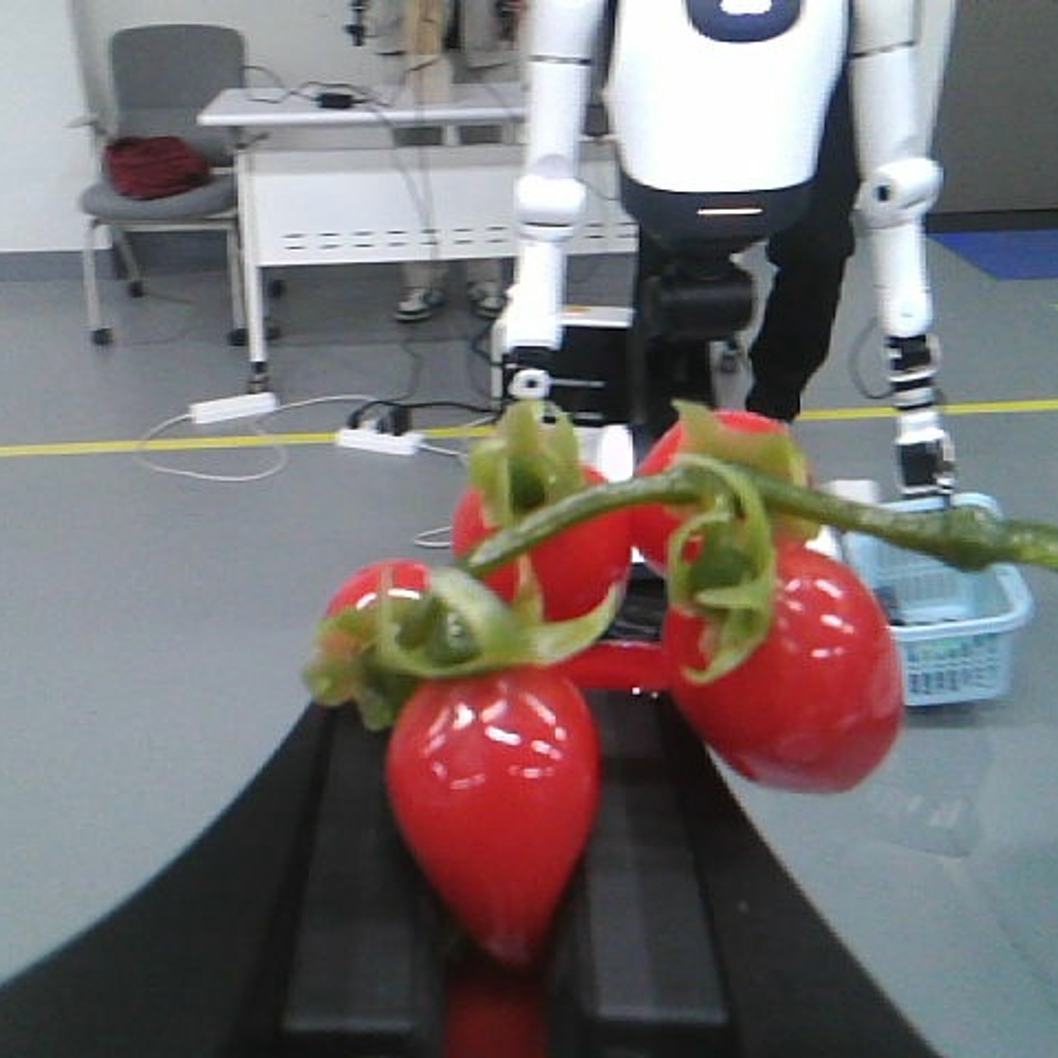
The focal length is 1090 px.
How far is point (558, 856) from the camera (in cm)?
9.1
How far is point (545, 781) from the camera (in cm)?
9.2
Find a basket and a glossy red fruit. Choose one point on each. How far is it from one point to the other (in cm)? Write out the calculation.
Basket: at (944, 660), depth ≈ 172.5 cm
Glossy red fruit: at (492, 754), depth ≈ 9.2 cm
Offset in the image plane ≈ 75.4 cm
Depth offset = 172.5 − 9.2 = 163.3 cm
Total distance = √(offset in the image plane² + depth offset²) = √(75.4² + 163.3²) = 179.9 cm
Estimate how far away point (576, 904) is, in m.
0.088
